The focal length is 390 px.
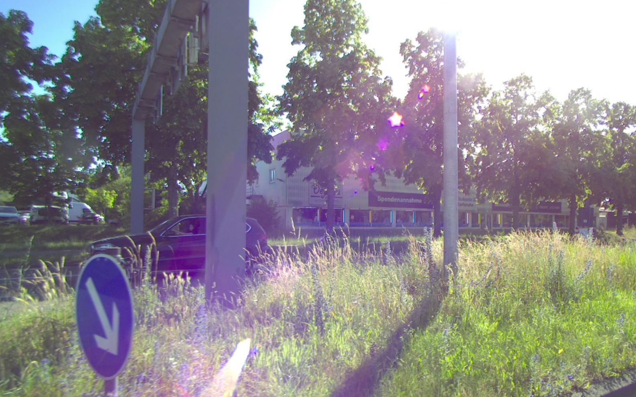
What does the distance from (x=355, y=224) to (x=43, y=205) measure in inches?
951

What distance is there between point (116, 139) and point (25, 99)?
14.2ft

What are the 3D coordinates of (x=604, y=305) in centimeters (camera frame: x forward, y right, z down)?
(494, 374, 134)

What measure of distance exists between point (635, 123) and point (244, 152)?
55300 millimetres

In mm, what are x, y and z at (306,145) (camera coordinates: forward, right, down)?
(25591, -679, -3284)

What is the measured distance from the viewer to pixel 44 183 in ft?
81.3

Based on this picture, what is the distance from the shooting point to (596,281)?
6489 mm

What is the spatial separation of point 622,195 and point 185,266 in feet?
163

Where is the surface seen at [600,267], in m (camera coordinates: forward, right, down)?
(6.85, 5.09, 1.20)

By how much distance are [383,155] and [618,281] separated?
19.1m

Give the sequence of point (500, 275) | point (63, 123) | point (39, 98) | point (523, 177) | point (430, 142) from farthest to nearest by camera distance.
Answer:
point (523, 177) > point (430, 142) > point (63, 123) > point (39, 98) > point (500, 275)

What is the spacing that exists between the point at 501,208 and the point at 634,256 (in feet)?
145

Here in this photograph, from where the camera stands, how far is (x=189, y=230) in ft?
35.6

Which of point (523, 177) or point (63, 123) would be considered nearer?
point (63, 123)

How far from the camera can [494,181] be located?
36.1 m

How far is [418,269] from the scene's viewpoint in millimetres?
5447

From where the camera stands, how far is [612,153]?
45.2 metres

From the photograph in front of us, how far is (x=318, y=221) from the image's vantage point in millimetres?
36014

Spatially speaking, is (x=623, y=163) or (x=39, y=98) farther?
(x=623, y=163)

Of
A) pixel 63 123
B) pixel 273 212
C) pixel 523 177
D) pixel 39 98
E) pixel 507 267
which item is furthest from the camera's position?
pixel 523 177

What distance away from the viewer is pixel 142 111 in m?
16.3

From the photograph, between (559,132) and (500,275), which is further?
(559,132)

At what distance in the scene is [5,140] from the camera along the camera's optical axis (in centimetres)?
2370
